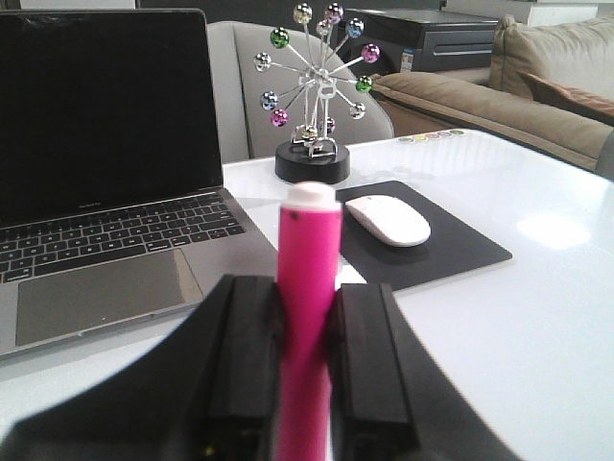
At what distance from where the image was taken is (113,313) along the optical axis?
0.376 metres

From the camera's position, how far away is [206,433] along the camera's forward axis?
0.076 meters

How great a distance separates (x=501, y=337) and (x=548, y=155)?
2.950ft

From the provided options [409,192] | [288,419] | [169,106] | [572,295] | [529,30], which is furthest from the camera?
[529,30]

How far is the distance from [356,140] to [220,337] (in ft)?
2.573

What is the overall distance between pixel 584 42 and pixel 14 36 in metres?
1.778

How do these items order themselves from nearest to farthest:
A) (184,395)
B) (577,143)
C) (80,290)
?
(184,395) < (80,290) < (577,143)

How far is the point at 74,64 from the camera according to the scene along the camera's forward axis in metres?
0.484

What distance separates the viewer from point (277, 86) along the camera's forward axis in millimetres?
873

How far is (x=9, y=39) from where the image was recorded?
1.489ft

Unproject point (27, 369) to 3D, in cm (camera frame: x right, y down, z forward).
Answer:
(-19.8, 11.3, 33.4)

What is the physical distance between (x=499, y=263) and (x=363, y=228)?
14.4 cm

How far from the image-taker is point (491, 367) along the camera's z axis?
35.1 centimetres

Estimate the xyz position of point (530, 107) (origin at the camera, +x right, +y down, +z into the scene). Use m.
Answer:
(0.577, -0.265, 1.231)

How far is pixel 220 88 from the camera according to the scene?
842 millimetres

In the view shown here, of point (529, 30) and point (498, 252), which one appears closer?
point (498, 252)

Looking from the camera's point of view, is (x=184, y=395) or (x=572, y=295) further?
(x=572, y=295)

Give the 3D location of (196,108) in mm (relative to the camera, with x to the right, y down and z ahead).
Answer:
(-130, -118, 549)

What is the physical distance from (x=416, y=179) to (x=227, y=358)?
60.1 centimetres

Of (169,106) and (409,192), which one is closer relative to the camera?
(169,106)

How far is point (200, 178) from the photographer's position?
0.576 meters

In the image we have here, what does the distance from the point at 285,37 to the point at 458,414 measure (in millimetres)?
540

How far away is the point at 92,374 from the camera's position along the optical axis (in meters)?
0.332
